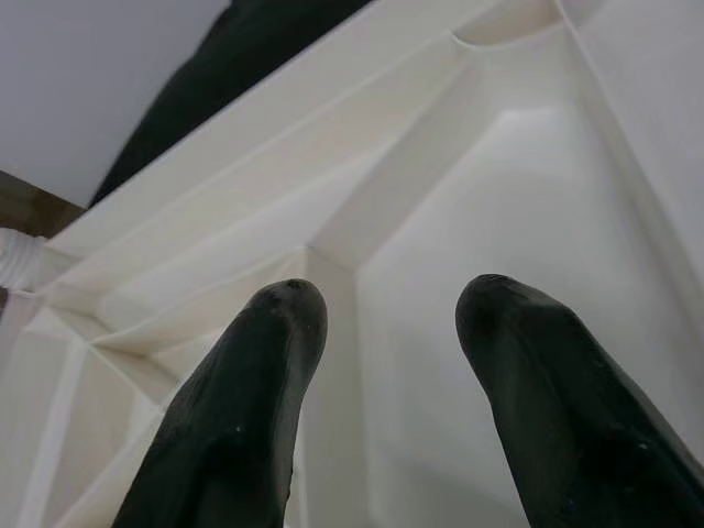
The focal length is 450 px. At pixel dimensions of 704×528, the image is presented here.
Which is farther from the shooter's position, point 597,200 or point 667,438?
point 597,200

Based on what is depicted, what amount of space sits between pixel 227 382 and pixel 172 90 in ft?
1.50

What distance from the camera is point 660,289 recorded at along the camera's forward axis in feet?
0.37

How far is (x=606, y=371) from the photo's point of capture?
0.06m

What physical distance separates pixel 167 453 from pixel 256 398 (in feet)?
0.04

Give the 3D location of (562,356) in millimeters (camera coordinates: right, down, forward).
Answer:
(31, 14, 67)

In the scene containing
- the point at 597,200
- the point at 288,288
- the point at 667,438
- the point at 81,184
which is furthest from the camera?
the point at 81,184

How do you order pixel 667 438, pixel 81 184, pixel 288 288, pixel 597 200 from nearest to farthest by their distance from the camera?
1. pixel 667 438
2. pixel 288 288
3. pixel 597 200
4. pixel 81 184

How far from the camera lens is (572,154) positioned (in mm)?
149

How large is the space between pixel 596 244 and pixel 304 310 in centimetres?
9.3

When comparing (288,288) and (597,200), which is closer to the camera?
(288,288)

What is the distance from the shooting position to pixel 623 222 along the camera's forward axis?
128 mm

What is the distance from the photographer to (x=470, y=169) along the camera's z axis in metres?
0.17

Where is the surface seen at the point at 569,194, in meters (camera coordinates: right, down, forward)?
(0.069, -0.022, 0.144)

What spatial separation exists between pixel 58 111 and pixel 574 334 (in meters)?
0.49

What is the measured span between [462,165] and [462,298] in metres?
0.09

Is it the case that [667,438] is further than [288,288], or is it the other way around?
[288,288]

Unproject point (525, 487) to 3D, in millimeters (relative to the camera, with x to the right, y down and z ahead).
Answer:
(28, 37, 73)

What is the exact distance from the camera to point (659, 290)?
0.371 ft

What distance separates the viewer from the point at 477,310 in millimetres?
91

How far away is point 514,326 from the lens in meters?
0.08

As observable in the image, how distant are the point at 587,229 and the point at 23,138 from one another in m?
0.47

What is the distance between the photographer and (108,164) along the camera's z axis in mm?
452
